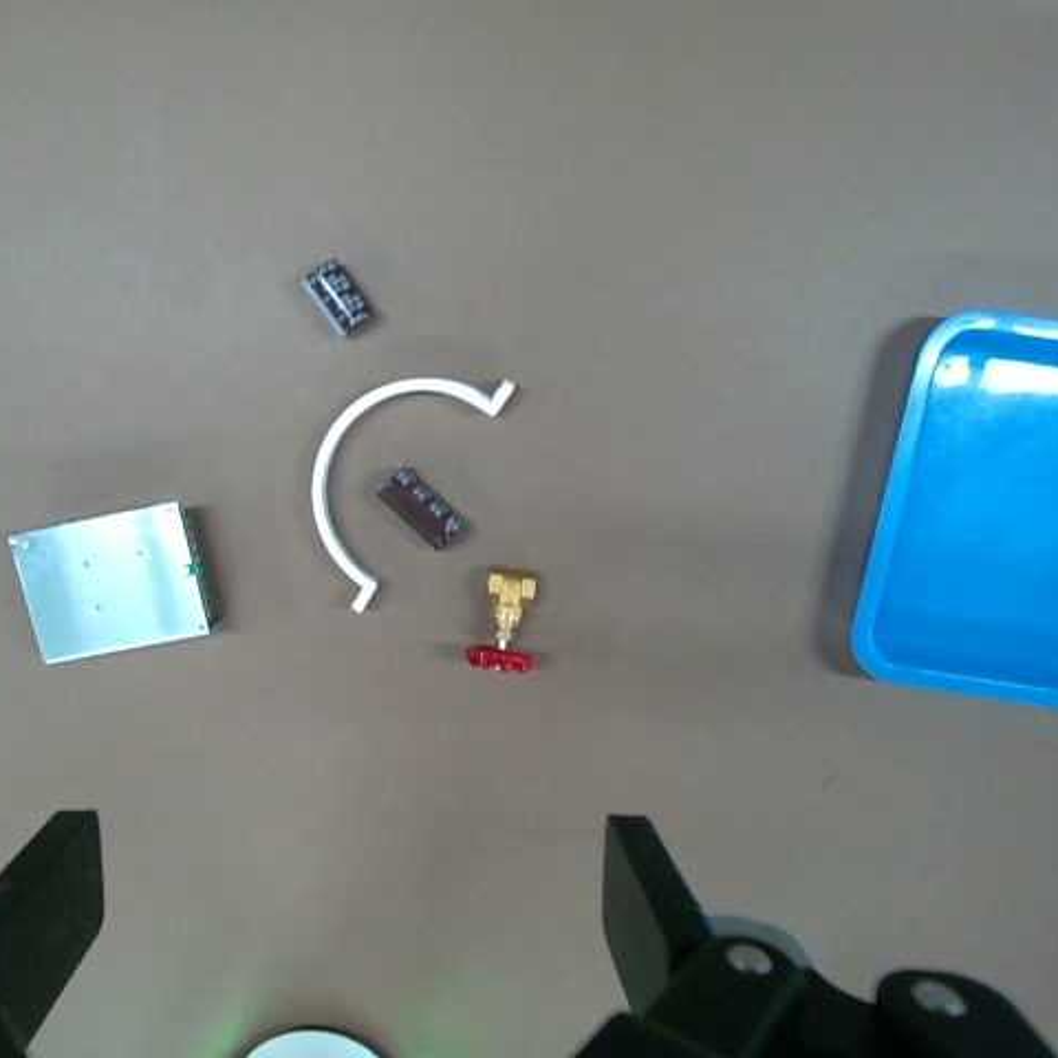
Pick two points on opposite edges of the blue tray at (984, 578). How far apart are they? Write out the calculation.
Real span: about 26.2 cm
Opposite edges: (975, 693), (1027, 318)
Span in pixels = sqrt((1027 - 975)^2 + (693 - 318)^2) = 379 px
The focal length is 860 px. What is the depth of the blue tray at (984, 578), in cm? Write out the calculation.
Depth = focal length * real span / span in pixels = 860 * 26.2 / 379 = 59.5 cm
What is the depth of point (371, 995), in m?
0.705
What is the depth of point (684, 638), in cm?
64.3
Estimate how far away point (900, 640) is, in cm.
63.3
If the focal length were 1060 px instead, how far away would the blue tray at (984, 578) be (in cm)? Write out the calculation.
Depth = focal length * real span / span in pixels = 1060 * 26.2 / 379 = 73.3 cm
